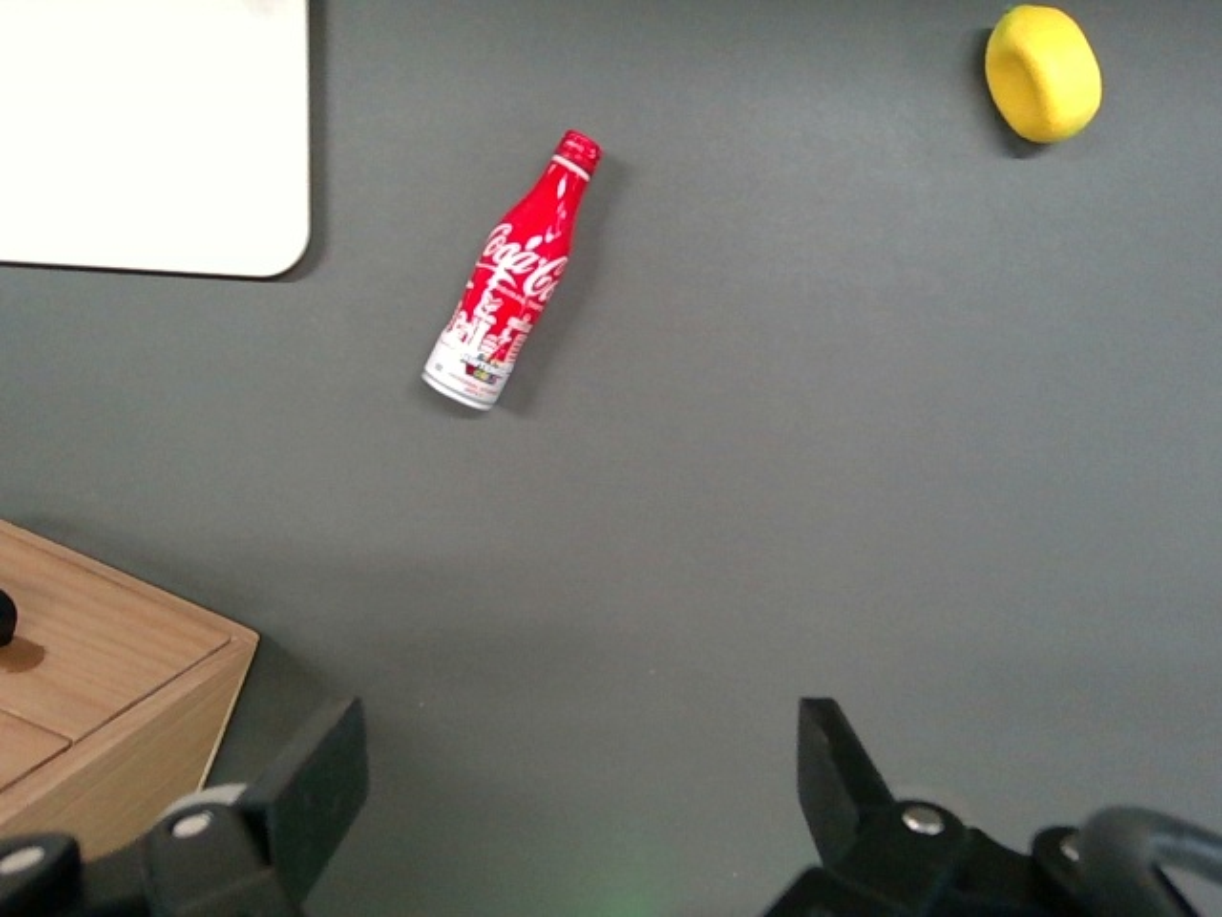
For the coke bottle at [508, 279], the width is 5.1cm.
At full length, the coke bottle at [508, 279] measures close to 18.8cm.
The distance of the tray at [155, 134] from the coke bottle at [508, 279] is about 27.7cm.
The coke bottle at [508, 279] sits 46.3cm from the camera.
The z-distance from the camera to the tray at [155, 134] is 50.3cm.
